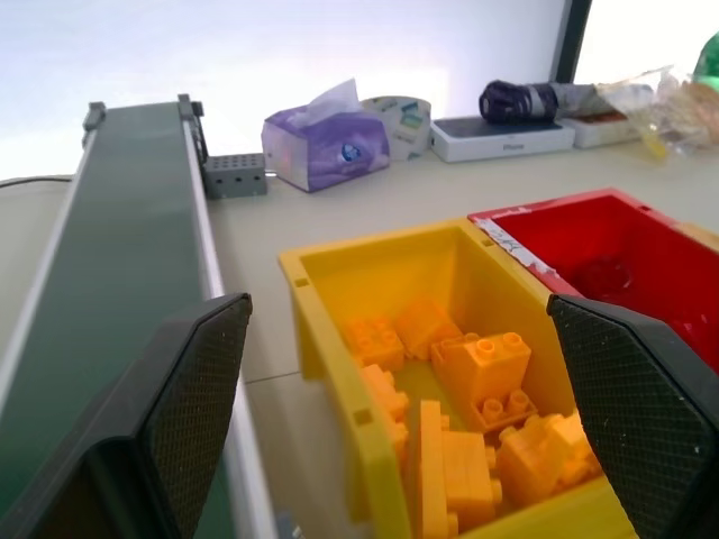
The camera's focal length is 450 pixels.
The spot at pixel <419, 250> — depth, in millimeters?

278 mm

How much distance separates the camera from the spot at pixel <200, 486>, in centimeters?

7.2 cm

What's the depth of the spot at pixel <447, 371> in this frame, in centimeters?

25.5 cm

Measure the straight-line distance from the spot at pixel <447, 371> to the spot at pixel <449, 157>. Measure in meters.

0.370 m

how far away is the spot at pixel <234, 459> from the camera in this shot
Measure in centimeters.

15.4 cm

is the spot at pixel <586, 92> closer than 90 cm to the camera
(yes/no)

yes

